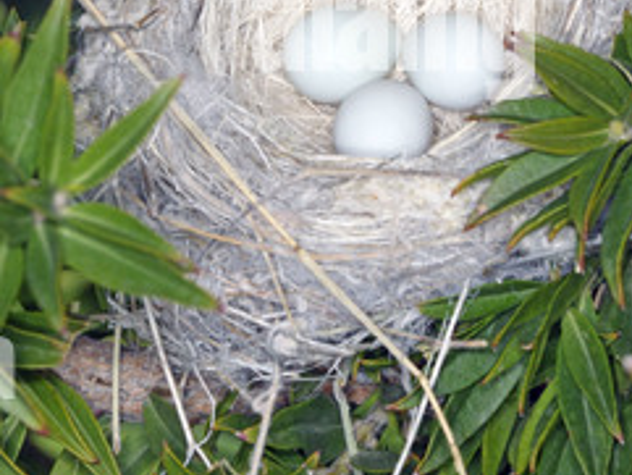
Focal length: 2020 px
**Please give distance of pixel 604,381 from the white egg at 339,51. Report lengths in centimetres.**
about 8 cm

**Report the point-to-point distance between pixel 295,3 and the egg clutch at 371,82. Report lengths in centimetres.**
about 2 cm

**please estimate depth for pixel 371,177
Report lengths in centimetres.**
about 31 cm

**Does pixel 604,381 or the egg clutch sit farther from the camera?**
the egg clutch

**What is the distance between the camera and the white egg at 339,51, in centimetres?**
about 33 cm

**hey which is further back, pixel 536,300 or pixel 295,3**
pixel 295,3

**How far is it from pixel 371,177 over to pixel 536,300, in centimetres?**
about 4 cm

